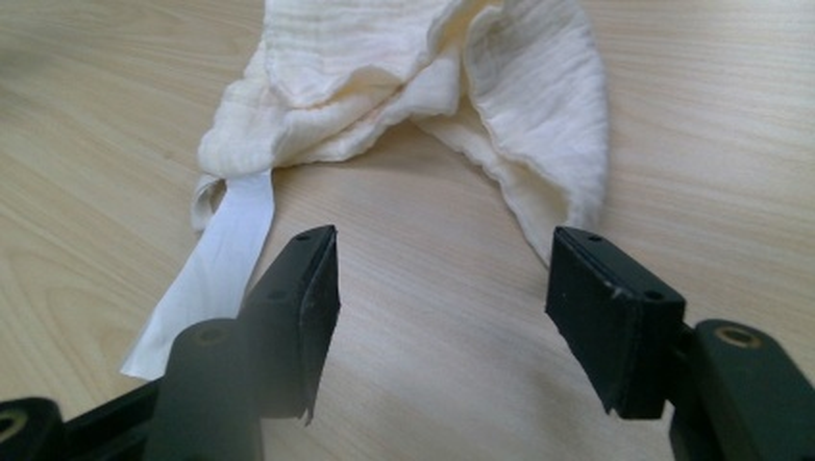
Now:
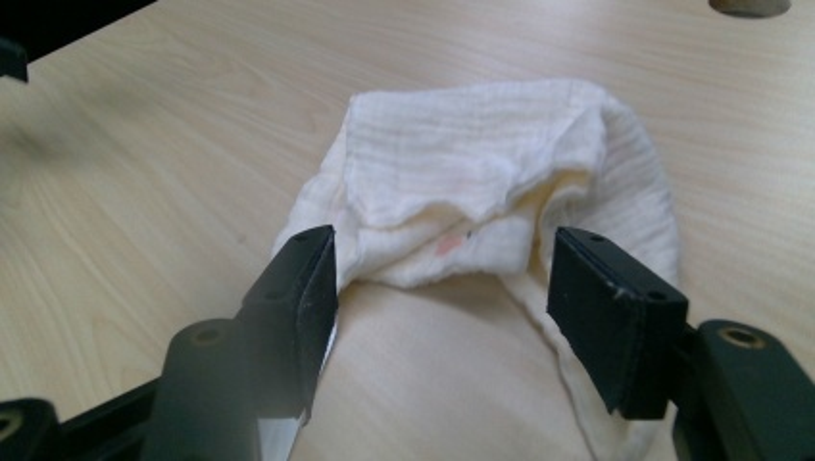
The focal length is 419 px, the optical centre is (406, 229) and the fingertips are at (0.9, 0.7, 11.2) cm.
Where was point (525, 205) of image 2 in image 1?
[447, 43]
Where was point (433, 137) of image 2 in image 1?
[353, 18]
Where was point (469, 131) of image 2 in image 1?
[390, 9]
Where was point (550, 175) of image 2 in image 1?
[466, 1]
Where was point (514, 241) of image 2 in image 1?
[440, 79]
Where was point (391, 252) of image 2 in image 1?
[321, 125]
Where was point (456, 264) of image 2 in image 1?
[387, 116]
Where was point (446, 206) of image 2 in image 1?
[371, 70]
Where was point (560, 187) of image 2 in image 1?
[477, 12]
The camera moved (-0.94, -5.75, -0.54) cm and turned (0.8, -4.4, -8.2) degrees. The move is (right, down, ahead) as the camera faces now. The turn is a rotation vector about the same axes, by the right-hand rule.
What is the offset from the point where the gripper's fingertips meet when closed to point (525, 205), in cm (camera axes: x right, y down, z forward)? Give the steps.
Same point in image 1: (447, 43)
Lens distortion: small
Corrected for the turn = (447, 43) rotated by (-0.8, 4.4, 8.2) degrees = (505, 58)
Disparity in y = 58 − 205 = -147 px
Pixels from centre = 58 − 229 = -171 px
Depth = (focal length × move down − pixels from centre × move ahead) / disparity = (419 × (-5.75) − (-171) × (-0.54)) / (-147) = (-2409.25 − 92.34) / (-147) = -2501.59 / (-147) = 17.0 cm
Right of the camera = (x − centre x) × depth / focal length = (525 − 406) × 17.0 / 419 = 4.8 cm
Down from the camera = (y − centre y) × depth / focal length = (205 − 229) × 17.0 / 419 = -1.0 cm
Offset = (right, down, depth) − fingertips = (4.8, -1.0, 17.0) − (0.9, 0.7, 11.2) = (3.9, -1.7, 5.8) cm
Is that point where the fingertips would close? no
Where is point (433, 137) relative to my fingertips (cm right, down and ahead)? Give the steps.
Same point in image 1: (353, 18)
Lens distortion: small
Corrected for the turn = (353, 18) rotated by (-0.8, 4.4, 8.2) degrees = (415, 23)
Disparity in y = 23 − 137 = -114 px
Pixels from centre = 23 − 229 = -206 px
Depth = (focal length × move down − pixels from centre × move ahead) / disparity = (419 × (-5.75) − (-206) × (-0.54)) / (-114) = (-2409.25 − 111.24) / (-114) = -2520.49 / (-114) = 22.1 cm
Right of the camera = (x − centre x) × depth / focal length = (433 − 406) × 22.1 / 419 = 1.4 cm
Down from the camera = (y − centre y) × depth / focal length = (137 − 229) × 22.1 / 419 = -4.9 cm
Offset = (right, down, depth) − fingertips = (1.4, -4.9, 22.1) − (0.9, 0.7, 11.2) = (0.5, -5.6, 10.9) cm
Is that point where the fingertips would close? no
